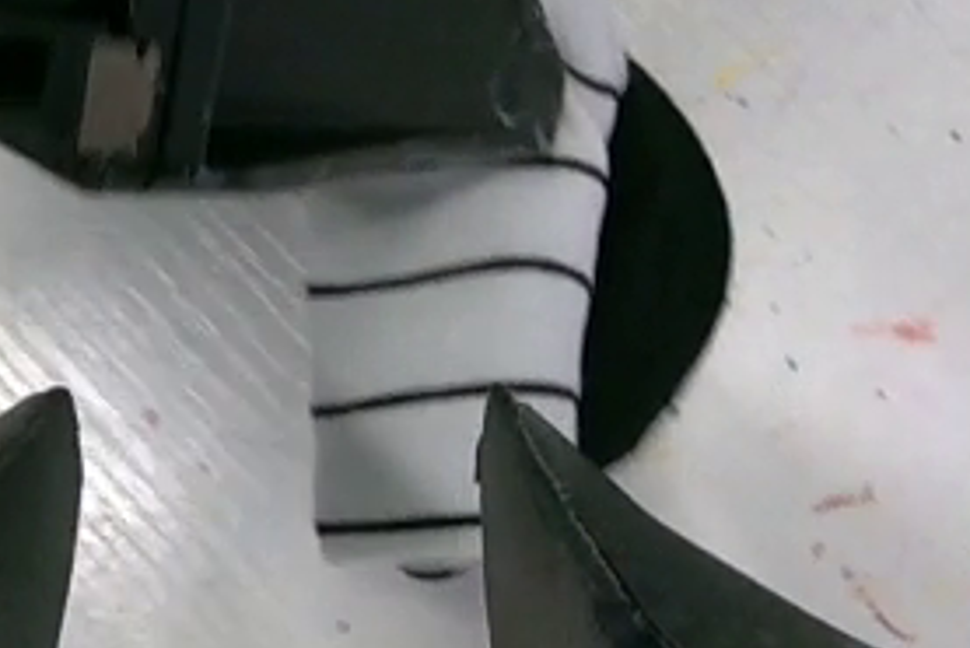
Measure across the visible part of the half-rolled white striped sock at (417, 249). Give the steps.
Real size ≈ 4.3 cm
Edge pixels: (311, 234), (588, 275)
Size in pixels = √((588 - 311)² + (275 - 234)²) = 280 px
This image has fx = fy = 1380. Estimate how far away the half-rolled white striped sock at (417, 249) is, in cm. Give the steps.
Depth = focal length × real size / size in pixels = 1380 × 4.3 / 280 = 21.2 cm
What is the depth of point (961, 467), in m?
0.20
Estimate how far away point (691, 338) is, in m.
0.21
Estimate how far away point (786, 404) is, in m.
0.21
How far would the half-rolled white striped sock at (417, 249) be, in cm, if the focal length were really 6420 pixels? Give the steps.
Depth = focal length × real size / size in pixels = 6420 × 4.3 / 280 = 98.6 cm
